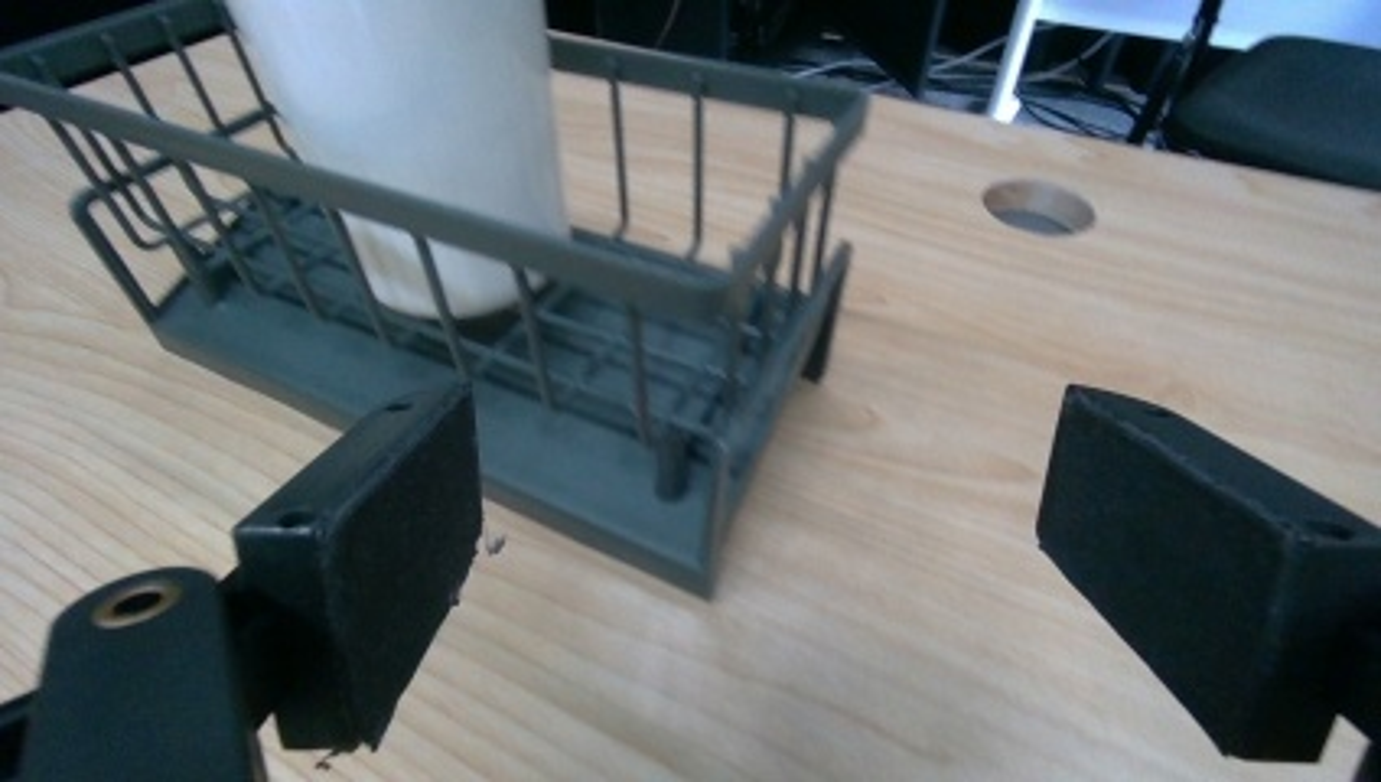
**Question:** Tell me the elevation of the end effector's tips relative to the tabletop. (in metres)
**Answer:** 0.092

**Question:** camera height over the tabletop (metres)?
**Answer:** 0.176

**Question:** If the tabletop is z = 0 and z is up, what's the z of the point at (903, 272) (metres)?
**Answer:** 0.000

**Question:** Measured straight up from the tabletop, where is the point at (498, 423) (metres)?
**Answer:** 0.019

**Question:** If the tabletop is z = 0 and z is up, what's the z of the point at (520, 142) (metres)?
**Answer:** 0.096

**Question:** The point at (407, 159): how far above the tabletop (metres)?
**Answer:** 0.099

